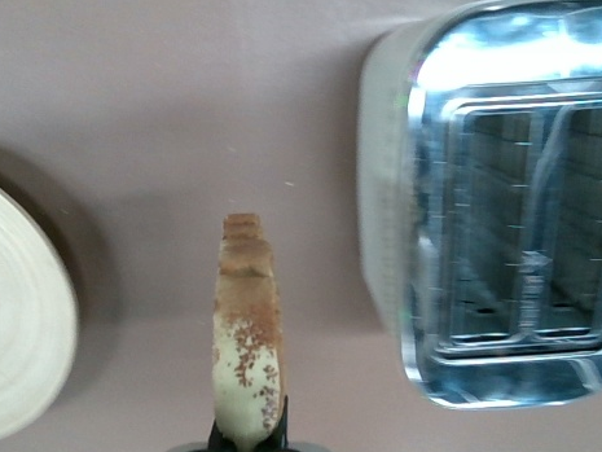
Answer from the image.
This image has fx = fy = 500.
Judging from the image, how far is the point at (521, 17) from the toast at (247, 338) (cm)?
~22.6 cm
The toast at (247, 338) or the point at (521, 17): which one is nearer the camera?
the toast at (247, 338)
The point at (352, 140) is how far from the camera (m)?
~0.453 m
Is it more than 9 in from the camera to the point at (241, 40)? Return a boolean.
true
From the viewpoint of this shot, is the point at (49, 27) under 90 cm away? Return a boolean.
true
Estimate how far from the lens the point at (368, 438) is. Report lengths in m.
~0.550 m
